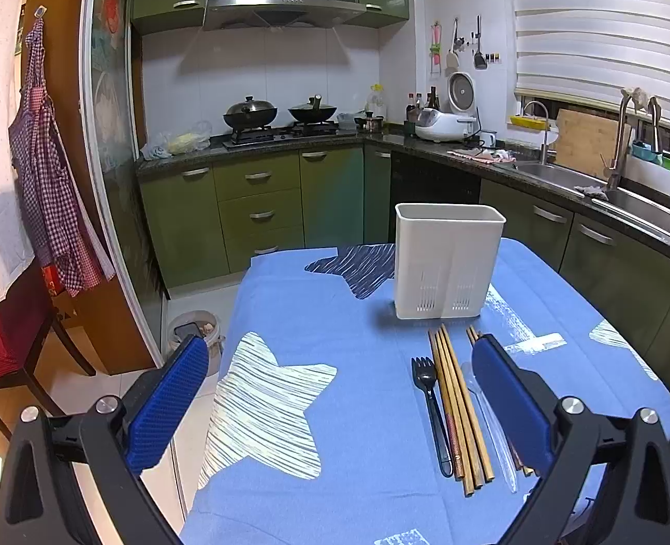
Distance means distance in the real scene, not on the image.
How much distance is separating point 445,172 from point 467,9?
3.831 feet

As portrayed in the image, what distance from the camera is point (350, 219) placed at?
6.491ft

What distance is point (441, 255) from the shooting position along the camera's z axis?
0.395 m

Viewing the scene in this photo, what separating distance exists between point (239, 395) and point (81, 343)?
53.70 inches

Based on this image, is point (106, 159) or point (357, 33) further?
point (357, 33)

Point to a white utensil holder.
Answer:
[448,268]

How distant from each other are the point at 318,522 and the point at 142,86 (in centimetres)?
221.5

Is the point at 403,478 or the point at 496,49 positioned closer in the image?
the point at 403,478

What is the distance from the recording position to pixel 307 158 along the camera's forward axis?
1660mm

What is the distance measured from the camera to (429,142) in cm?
152.6

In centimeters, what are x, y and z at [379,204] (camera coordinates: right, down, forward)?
(25.3, -38.5, 178.3)

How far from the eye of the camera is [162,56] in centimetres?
145.2

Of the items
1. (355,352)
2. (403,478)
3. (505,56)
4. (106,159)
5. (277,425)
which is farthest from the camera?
(505,56)

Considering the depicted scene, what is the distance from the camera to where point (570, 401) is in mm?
63

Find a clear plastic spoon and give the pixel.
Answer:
(490,421)

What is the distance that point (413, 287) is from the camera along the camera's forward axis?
1.392 feet

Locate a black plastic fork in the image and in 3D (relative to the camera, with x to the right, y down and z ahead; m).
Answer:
(433, 416), at (0.105, 0.157, 0.310)

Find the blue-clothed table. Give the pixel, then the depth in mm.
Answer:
(342, 522), 214 mm

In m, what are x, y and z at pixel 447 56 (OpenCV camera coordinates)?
(0.701, -1.333, 1.561)

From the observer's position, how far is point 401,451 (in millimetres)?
277

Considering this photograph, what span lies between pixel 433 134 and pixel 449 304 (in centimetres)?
134.0
